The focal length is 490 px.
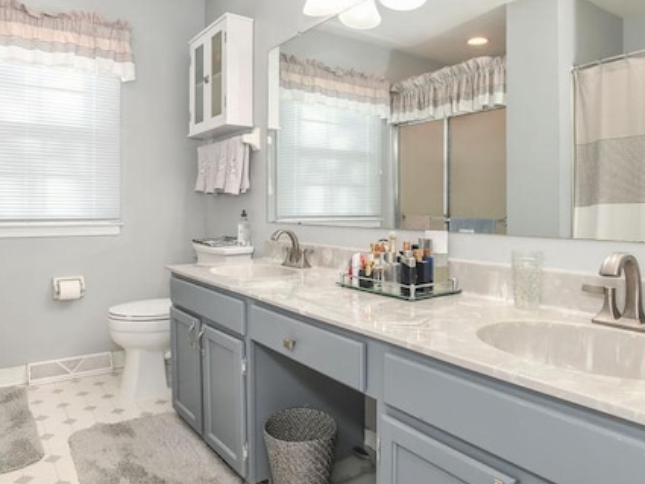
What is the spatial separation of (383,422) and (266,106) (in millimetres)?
1918

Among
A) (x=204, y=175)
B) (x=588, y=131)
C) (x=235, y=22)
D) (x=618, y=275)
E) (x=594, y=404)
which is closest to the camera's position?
(x=594, y=404)

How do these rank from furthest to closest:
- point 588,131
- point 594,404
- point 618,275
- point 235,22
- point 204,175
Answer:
point 204,175
point 235,22
point 588,131
point 618,275
point 594,404

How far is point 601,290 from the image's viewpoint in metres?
1.32

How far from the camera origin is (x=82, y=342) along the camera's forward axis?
10.0ft

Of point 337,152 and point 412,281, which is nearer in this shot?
point 412,281

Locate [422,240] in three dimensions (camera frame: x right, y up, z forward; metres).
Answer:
(0.34, 0.01, 1.69)

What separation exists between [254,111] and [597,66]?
6.08 ft

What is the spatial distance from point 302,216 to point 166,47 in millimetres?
1671

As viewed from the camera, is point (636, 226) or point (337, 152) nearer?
point (636, 226)

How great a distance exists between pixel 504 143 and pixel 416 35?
0.58 metres

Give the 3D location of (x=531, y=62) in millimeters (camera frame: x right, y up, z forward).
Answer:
(610, 525, 1454)

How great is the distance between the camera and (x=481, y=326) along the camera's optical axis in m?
1.25

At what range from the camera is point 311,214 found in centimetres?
246

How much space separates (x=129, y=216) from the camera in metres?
3.16

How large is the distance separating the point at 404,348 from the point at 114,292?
2514mm

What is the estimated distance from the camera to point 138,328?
8.48 ft

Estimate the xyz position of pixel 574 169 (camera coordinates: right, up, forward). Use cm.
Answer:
(69, 20, 139)

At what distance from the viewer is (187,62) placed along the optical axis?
3315 mm

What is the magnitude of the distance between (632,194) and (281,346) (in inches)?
41.8

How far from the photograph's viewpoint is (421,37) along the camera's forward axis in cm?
181

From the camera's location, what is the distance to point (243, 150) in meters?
2.79

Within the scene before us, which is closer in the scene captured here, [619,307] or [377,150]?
[619,307]
